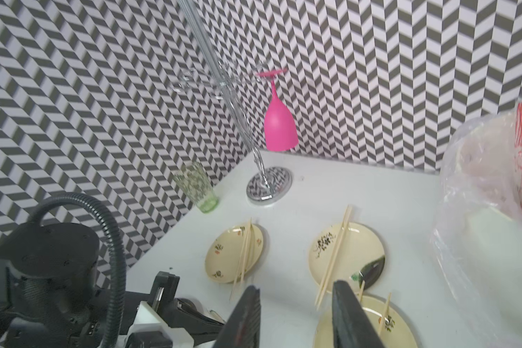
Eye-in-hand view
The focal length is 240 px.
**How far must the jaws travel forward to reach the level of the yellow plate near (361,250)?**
Around 293 millimetres

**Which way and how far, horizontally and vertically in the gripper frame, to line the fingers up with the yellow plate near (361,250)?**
Right by 162 millimetres / down by 280 millimetres

